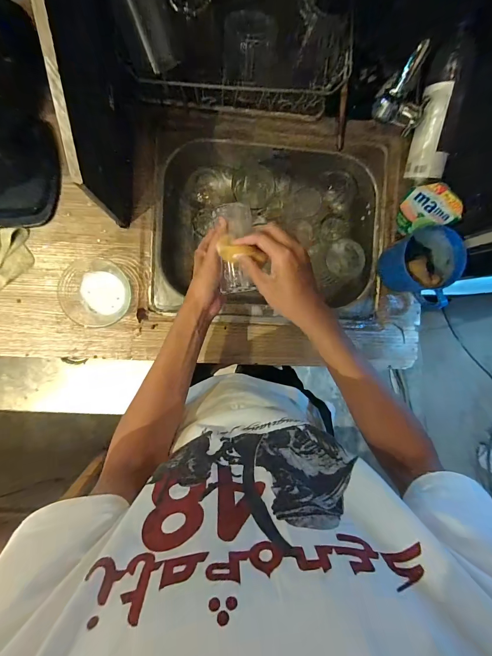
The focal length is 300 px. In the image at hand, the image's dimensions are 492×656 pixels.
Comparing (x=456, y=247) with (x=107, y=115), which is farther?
(x=456, y=247)

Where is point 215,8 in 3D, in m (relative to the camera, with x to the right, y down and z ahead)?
(-0.045, -0.481, 0.449)

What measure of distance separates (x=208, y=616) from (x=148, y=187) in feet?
2.018

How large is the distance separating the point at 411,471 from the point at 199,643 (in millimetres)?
310

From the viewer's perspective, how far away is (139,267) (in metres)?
0.569

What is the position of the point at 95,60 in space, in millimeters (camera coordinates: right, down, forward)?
(-209, -370, 412)

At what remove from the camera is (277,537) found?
9.70 inches

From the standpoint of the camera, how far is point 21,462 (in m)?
1.516

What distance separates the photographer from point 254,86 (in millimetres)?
517

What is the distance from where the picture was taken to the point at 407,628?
0.628 feet

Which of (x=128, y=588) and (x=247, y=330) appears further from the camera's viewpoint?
(x=247, y=330)

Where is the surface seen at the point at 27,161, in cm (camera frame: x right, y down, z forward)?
(-38.7, -29.6, 52.9)

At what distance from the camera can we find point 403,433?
0.389 m

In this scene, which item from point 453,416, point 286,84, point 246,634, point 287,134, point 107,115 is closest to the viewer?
point 246,634

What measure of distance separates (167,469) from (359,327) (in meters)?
0.466

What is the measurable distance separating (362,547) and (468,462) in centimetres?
145.7

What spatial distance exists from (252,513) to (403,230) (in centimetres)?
56.7

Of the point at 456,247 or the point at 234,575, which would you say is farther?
the point at 456,247

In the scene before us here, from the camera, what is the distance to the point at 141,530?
0.256 m

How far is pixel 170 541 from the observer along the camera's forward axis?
24.4cm

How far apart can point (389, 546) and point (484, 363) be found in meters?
1.275

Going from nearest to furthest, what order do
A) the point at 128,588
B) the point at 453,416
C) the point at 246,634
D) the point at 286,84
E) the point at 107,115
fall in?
the point at 246,634, the point at 128,588, the point at 107,115, the point at 286,84, the point at 453,416

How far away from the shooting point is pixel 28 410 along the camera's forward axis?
1.435m
